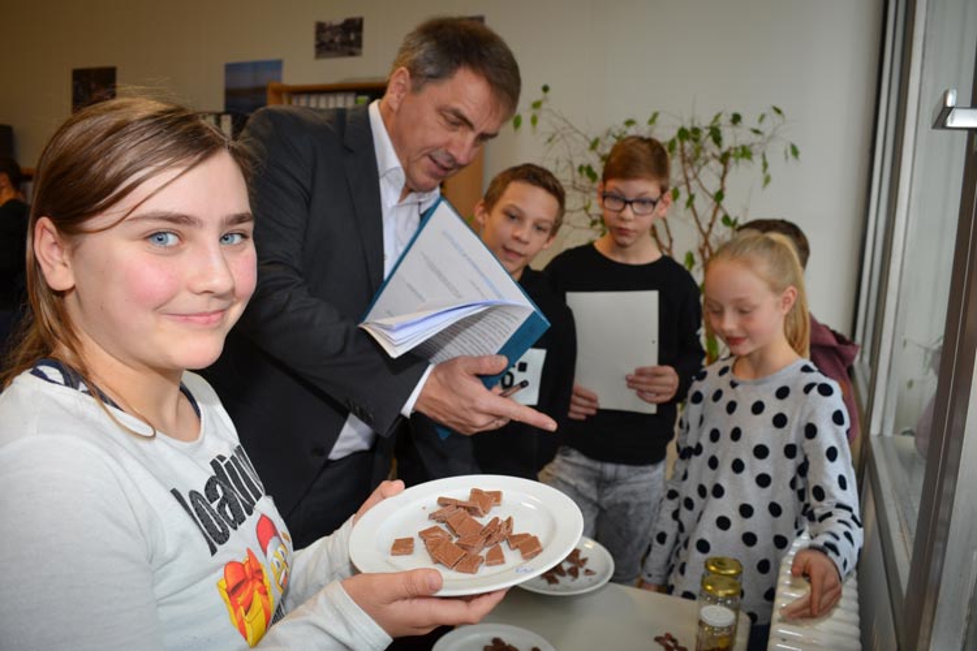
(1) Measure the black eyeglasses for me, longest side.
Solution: 0.13 m.
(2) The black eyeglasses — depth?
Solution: 2.13 m.
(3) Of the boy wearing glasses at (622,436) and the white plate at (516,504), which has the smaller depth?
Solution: The white plate.
